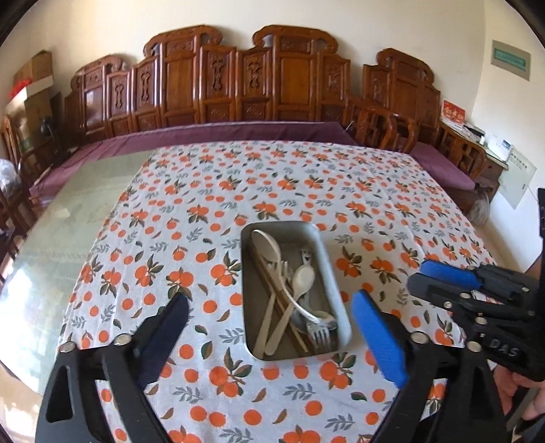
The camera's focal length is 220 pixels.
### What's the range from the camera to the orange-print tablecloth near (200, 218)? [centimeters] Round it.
about 43 cm

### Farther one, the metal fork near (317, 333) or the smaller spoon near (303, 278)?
the smaller spoon

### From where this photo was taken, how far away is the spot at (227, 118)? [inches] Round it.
about 49 in

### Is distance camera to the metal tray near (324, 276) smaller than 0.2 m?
no

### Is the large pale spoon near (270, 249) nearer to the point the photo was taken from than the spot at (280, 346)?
no

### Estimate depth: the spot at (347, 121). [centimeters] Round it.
about 122 cm

